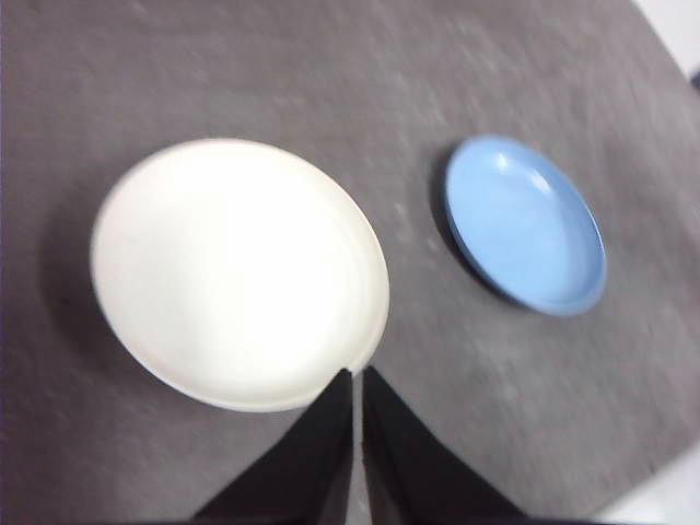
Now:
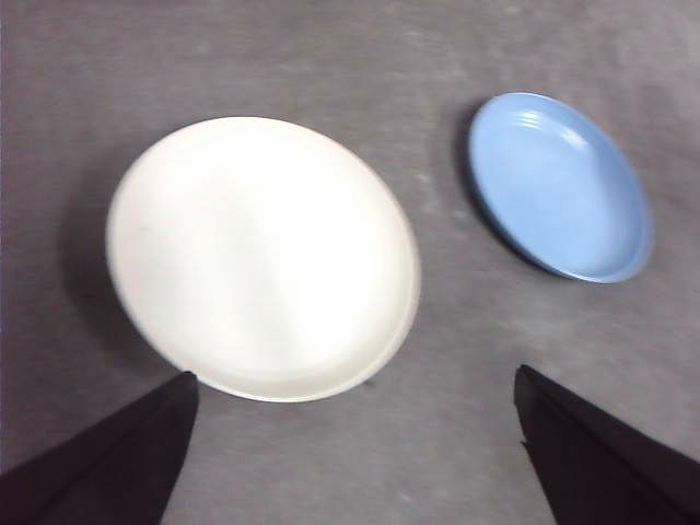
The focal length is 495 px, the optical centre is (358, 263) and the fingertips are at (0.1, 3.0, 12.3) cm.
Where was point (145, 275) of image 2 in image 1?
[126, 284]
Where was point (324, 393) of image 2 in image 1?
[287, 404]
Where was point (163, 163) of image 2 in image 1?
[153, 179]
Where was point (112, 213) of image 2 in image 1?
[98, 223]
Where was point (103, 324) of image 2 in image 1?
[78, 328]
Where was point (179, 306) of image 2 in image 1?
[156, 315]
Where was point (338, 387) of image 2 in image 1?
[301, 399]
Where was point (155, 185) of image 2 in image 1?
[144, 199]
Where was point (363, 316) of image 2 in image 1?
[333, 333]
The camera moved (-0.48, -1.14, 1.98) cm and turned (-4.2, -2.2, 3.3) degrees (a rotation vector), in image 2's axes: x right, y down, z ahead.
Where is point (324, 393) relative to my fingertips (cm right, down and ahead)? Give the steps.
Match in image 1: (287, 404)
Lens distortion: small
With the camera's turn undone = (287, 404) rotated by (4.2, 2.2, -3.3) degrees = (314, 368)
Disparity in y = 368 - 393 = -25 px
Pixels from centre = 368 - 263 = 105 px
Depth = (focal length * move down - pixels from centre * move ahead) / disparity = (495 * (-1.14) - 105 * 1.98) / (-25) = (-564.3 - 207.9) / (-25) = -772.2 / (-25) = 30.9 cm
Right of the camera = (x - centre x) * depth / focal length = (324 - 358) * 30.9 / 495 = -2.1 cm
Down from the camera = (y - centre y) * depth / focal length = (393 - 263) * 30.9 / 495 = 8.1 cm
From the fingertips = (right, down, depth) - fingertips = (-2.1, 8.1, 30.9) - (0.1, 3.0, 12.3) = (-2.2, 5.1, 18.6) cm
Between the fingers? no
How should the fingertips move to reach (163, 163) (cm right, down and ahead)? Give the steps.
Match in image 1: (153, 179)
Lens distortion: small
With the camera's turn undone = (153, 179) rotated by (4.2, 2.2, -3.3) degrees = (167, 154)
Disparity in y = 154 - 163 = -9 px, too small to triangulate
Estimated depth ≈ 32.7 cm
Right of the camera = (x - centre x) * depth / focal length = (163 - 358) * 32.7 / 495 = -12.9 cm
Down from the camera = (y - centre y) * depth / focal length = (163 - 263) * 32.7 / 495 = -6.6 cm
From the fingertips = (right, down, depth) - fingertips = (-12.9, -6.6, 32.7) - (0.1, 3.0, 12.3) = (-13.0, -9.6, 20.4) cm
Between the fingers? no
